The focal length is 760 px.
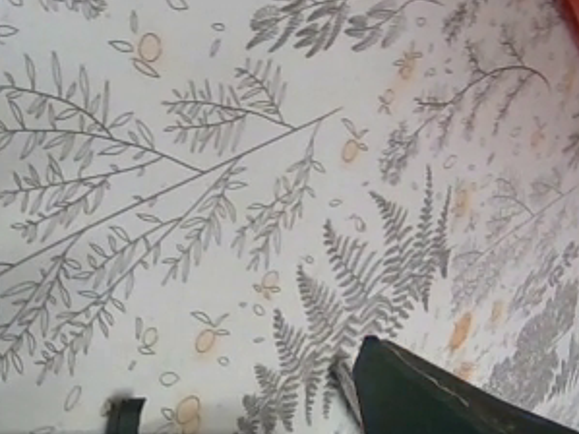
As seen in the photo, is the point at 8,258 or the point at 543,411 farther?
the point at 543,411

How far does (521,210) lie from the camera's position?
0.437 m

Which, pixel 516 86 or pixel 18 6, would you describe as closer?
pixel 18 6

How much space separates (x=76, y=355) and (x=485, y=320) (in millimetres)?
295

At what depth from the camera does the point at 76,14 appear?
171mm

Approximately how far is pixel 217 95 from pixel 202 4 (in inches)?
1.03

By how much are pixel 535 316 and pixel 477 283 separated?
0.113m

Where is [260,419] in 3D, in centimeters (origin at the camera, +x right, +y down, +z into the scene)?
(-1.1, 7.5, 28.1)

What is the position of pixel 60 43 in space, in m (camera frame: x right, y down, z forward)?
(-0.052, -0.040, 0.169)

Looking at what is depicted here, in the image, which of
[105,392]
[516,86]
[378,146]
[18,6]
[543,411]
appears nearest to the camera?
[18,6]

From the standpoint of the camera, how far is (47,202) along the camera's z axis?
0.581 ft

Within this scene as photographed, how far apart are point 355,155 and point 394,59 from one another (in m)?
0.037

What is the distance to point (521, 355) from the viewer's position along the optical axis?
0.513 metres

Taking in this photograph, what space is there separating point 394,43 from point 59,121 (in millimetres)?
149

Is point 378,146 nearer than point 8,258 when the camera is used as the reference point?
No

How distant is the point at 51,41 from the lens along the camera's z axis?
0.548 feet

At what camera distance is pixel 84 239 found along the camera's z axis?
18.9 centimetres

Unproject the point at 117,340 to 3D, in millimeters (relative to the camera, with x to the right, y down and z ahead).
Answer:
(-48, 35, 208)

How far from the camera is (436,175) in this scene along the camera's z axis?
343 mm

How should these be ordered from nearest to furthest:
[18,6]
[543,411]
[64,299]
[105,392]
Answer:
[18,6] < [64,299] < [105,392] < [543,411]

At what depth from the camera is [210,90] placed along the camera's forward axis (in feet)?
0.701

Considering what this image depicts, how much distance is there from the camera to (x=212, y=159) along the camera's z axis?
0.728ft

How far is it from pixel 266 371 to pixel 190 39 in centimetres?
12.7
